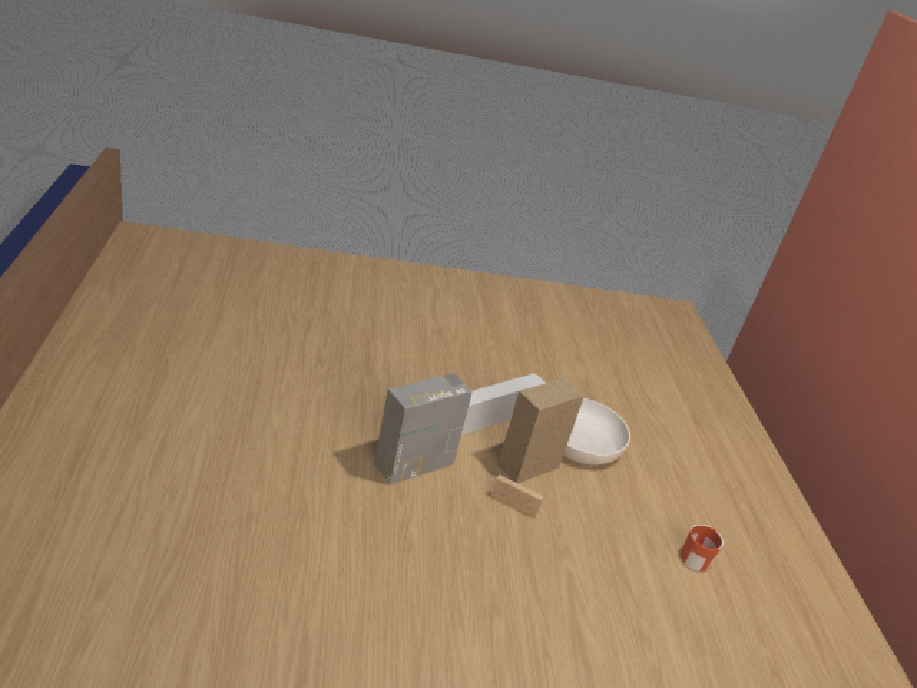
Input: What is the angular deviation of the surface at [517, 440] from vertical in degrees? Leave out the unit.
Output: 0
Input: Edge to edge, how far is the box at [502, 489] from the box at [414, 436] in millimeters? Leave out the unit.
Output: 58
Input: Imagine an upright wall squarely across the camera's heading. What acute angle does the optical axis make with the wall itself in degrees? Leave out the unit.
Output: 57
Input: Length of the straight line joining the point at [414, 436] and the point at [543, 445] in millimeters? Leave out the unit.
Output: 151
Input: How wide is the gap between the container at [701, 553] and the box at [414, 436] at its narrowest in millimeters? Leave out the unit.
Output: 264
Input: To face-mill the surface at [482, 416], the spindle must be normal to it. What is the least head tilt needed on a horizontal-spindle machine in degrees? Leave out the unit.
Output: 0
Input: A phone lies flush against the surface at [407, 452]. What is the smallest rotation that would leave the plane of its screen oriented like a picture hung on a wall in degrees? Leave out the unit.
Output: 0
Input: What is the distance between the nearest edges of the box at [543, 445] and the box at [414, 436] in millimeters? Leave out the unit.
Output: 52
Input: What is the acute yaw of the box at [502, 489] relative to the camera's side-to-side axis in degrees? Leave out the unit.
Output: 27
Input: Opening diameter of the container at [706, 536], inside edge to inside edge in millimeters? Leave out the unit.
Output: 33
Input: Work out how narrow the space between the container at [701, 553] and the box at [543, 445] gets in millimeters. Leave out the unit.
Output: 163
